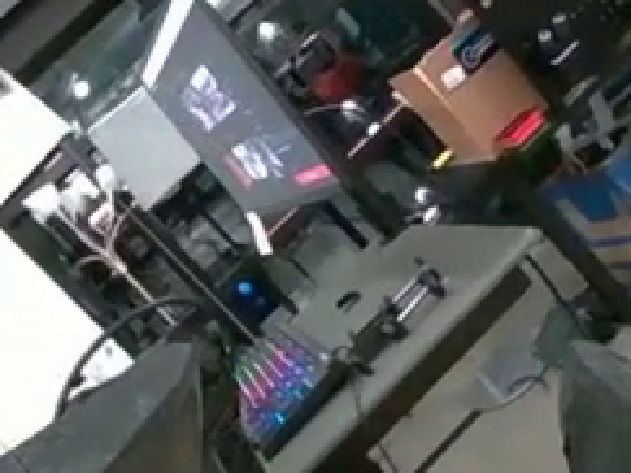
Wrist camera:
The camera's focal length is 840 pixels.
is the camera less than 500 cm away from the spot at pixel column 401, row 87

Yes

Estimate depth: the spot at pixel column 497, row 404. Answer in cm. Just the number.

292.2

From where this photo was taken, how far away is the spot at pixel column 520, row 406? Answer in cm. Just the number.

280.7

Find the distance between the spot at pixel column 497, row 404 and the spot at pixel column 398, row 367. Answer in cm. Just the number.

201.7

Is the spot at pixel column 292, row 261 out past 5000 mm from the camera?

No

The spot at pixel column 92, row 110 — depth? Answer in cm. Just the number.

345.4

